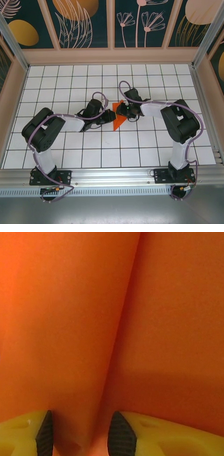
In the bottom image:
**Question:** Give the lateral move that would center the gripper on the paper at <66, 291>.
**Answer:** It comes to 6 mm to the left.

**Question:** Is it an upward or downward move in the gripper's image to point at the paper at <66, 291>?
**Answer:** Up, in the camera frame.

